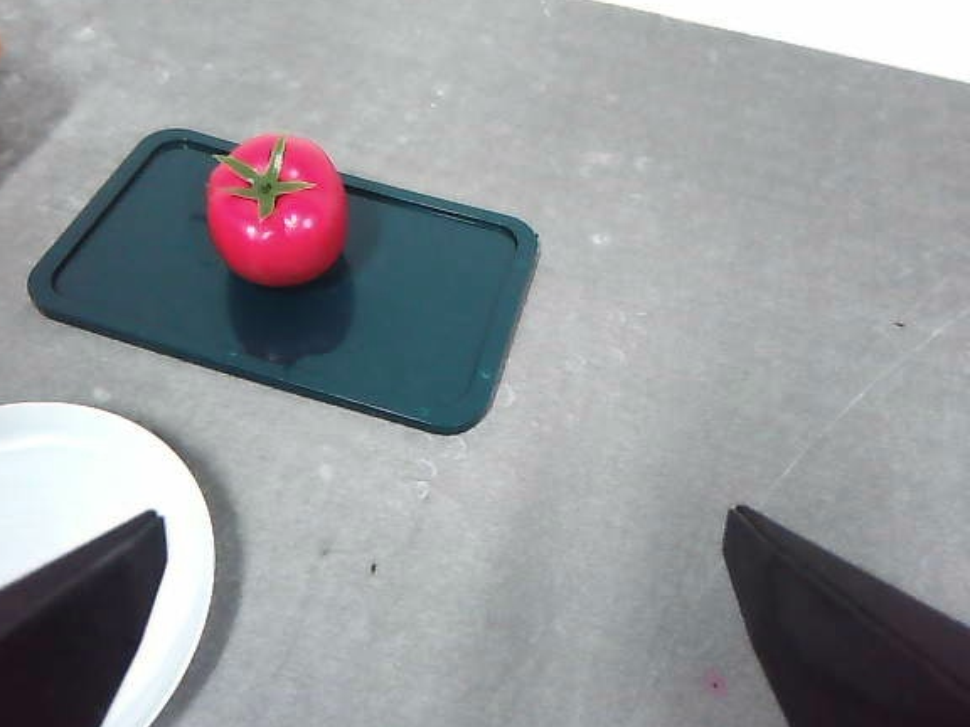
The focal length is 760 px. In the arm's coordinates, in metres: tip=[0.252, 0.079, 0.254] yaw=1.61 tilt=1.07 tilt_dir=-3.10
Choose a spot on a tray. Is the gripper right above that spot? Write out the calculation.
Tray: pixel (398, 320)
Spot straight below the gripper: below the picture
Gap right in the picture: about -0.025 m
Gap up in the picture: about 0.238 m
Picture right, in the arm's axes = (cos(yaw), sin(yaw)) = (cos(1.61), sin(1.61)) = (-0.039, 0.999)
Picture up, in the arm's axes = (-sin(yaw), cos(yaw)) = (-0.999, -0.039)
Move = gap right * picture right + gap up * picture up = -0.025 * (-0.039, 0.999) + 0.238 * (-0.999, -0.039) = (-0.237, -0.034) m
Target = tip + move = (0.252, 0.079) + (-0.237, -0.034) = (0.015, 0.045) m
Distance to move = sqrt((-0.237)^2 + (-0.034)^2) = 0.239 m
Lined up (within 0.02 m)? 0.239 >= 0.02, so no
